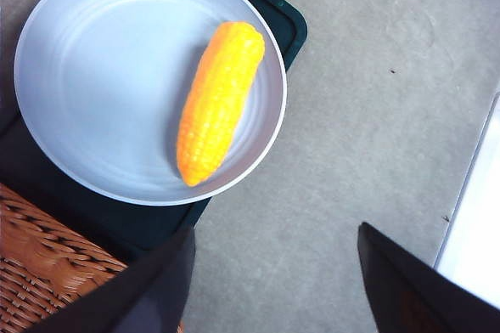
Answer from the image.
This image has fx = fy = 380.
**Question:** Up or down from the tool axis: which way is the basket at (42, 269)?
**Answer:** down

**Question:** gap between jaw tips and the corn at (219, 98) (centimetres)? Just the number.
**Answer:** 18.9

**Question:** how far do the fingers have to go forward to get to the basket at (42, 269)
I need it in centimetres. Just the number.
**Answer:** 10.6

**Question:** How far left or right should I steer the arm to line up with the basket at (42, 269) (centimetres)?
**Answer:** 15.8 left

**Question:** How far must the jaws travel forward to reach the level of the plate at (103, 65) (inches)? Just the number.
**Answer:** 8.5

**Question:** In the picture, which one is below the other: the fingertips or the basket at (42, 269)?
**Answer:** the basket at (42, 269)

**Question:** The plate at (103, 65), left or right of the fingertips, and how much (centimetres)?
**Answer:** 14.5 left

